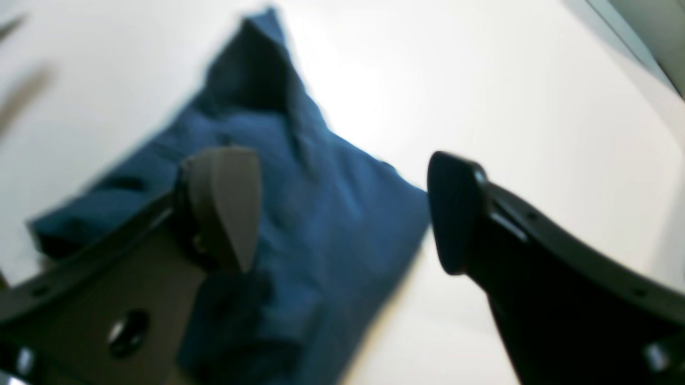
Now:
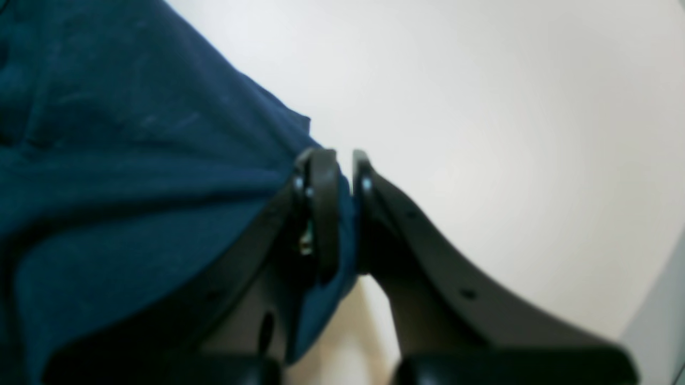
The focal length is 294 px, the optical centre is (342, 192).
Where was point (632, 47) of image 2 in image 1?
[591, 129]
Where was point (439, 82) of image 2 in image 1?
[483, 151]
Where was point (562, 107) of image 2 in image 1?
[557, 165]
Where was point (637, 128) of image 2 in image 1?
[606, 177]
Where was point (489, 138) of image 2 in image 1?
[518, 183]
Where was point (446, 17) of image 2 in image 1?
[481, 115]
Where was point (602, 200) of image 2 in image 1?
[595, 224]
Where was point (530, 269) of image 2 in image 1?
hidden
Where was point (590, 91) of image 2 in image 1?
[571, 155]
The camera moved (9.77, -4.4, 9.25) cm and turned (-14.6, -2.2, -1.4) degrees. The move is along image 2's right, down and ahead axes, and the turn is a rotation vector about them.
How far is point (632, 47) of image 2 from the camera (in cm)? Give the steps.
In image 1: (591, 129)
Lens distortion: small
Corrected for the turn = (591, 129) rotated by (14.6, 2.2, 1.4) degrees = (639, 47)
Disparity in x = 639 - 632 = 7 px, too small to triangulate
Depth ≈ 22.2 cm
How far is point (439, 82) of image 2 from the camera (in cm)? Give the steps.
In image 1: (483, 151)
Lens distortion: small
Corrected for the turn = (483, 151) rotated by (14.6, 2.2, 1.4) degrees = (510, 72)
Disparity in x = 510 - 439 = 71 px
Pixels from centre = 510 - 342 = 168 px
Depth = (focal length × move right - pixels from centre × move ahead) / disparity = (294 × 9.77 - 168 × 9.25) / 71 = (2872.38 - 1554) / 71 = 1318.38 / 71 = 18.6 cm
